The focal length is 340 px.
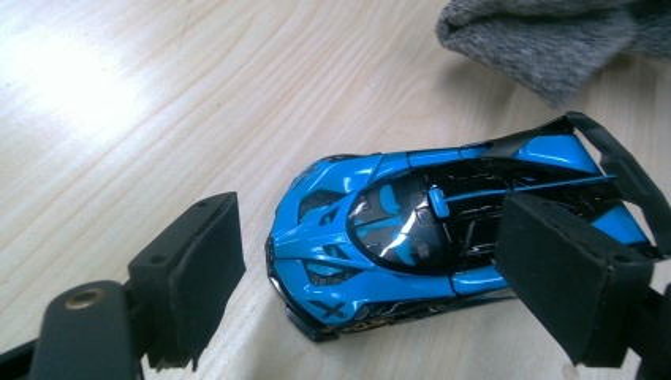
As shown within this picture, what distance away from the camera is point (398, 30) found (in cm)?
22.9

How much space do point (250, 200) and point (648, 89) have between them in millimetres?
250

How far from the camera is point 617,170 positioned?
0.141 meters

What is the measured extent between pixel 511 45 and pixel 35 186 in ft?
0.753

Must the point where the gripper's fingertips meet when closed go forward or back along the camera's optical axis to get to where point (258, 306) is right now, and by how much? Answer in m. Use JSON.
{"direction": "forward", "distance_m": 0.021}

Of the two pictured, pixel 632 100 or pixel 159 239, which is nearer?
pixel 159 239

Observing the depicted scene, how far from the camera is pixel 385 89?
200mm

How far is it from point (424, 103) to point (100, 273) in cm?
17.8

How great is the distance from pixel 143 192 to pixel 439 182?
0.131m

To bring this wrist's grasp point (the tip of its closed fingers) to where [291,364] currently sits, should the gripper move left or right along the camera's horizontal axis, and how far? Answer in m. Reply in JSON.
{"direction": "left", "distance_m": 0.026}

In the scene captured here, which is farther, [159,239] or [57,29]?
[57,29]

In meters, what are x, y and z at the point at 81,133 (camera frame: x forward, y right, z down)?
(0.172, -0.128, -0.029)

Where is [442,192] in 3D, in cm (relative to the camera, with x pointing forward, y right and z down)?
(13.4, 4.1, 0.1)

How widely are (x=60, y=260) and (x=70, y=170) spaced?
0.046m

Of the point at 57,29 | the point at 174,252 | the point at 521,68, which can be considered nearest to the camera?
the point at 174,252

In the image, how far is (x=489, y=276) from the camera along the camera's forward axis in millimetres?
122

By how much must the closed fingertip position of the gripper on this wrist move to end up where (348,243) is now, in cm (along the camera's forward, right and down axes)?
(1.1, -0.5, 1.2)

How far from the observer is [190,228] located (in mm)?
76

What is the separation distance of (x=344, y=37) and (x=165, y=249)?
0.194m

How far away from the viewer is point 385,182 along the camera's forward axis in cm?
13.7

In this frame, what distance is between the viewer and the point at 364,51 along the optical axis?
0.216m

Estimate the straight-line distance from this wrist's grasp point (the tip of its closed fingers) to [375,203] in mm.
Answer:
20

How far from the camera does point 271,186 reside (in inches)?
6.41

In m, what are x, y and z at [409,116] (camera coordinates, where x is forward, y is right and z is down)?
(0.190, 0.041, -0.041)

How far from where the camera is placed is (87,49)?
0.202m

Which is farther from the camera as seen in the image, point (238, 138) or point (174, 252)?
point (238, 138)

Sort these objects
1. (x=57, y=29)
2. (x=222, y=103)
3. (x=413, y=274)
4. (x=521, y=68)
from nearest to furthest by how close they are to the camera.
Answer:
(x=413, y=274) → (x=521, y=68) → (x=222, y=103) → (x=57, y=29)
